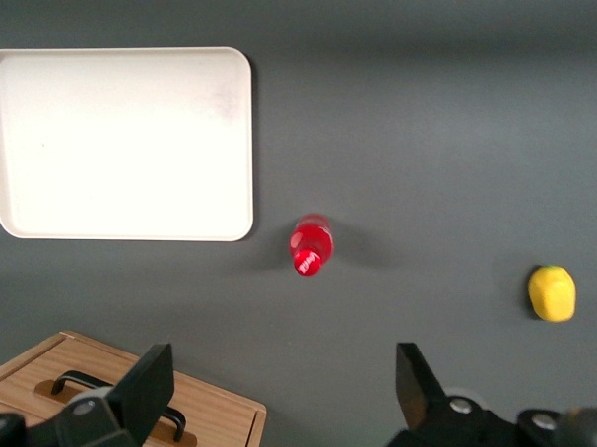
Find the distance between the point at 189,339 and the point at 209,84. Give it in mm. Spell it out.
Three hundred seventy-seven millimetres.
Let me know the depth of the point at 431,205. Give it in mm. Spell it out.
Five hundred thirty-four millimetres.
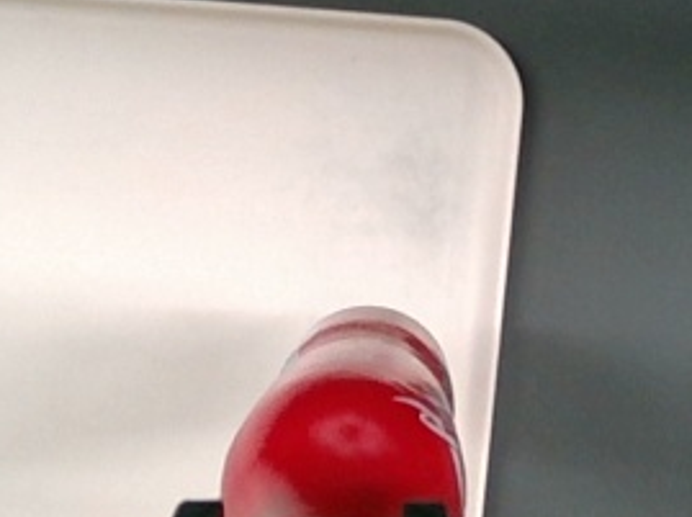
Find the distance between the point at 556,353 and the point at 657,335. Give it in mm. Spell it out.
Forty-three millimetres.
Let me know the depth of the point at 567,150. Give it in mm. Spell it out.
Four hundred nineteen millimetres.
